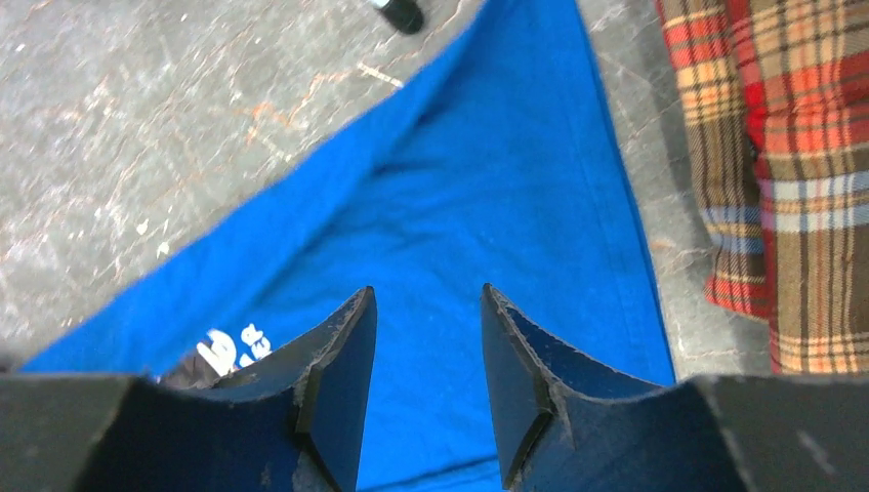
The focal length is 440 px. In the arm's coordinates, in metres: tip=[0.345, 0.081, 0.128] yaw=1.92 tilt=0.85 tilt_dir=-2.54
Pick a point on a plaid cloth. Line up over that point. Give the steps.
Plaid cloth: at (768, 55)
Going straight down, the gripper lands at: (484, 260)
Offset right in the picture ≈ 0.114 m
Offset up in the picture ≈ 0.085 m
Picture right, in the arm's axes = (cos(yaw), sin(yaw)) = (cos(1.92), sin(1.92)) = (-0.342, 0.940)
Picture up, in the arm's axes = (-sin(yaw), cos(yaw)) = (-0.940, -0.342)
Move = offset right × picture right + offset up × picture up = 0.114 × (-0.342, 0.940) + 0.085 × (-0.940, -0.342) = (-0.119, 0.078) m
Target = tip + move = (0.345, 0.081) + (-0.119, 0.078) = (0.226, 0.159) m
Distance to move = √((-0.119)² + 0.078²) = 0.142 m
Lined up before moving (within 0.02 m)? 0.142 ≥ 0.02, so no
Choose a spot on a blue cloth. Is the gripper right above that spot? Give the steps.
Blue cloth: at (462, 192)
Going straight down, the gripper lands at: (484, 260)
Offset right in the picture ≈ -0.013 m
Offset up in the picture ≈ 0.041 m
Picture right, in the arm's axes = (cos(yaw), sin(yaw)) = (cos(1.92), sin(1.92)) = (-0.342, 0.940)
Picture up, in the arm's axes = (-sin(yaw), cos(yaw)) = (-0.940, -0.342)
Move = offset right × picture right + offset up × picture up = -0.013 × (-0.342, 0.940) + 0.041 × (-0.940, -0.342) = (-0.034, -0.026) m
Target = tip + move = (0.345, 0.081) + (-0.034, -0.026) = (0.311, 0.055) m
Distance to move = √((-0.034)² + (-0.026)²) = 0.043 m
Lined up (within 0.02 m)? 0.043 ≥ 0.02, so no
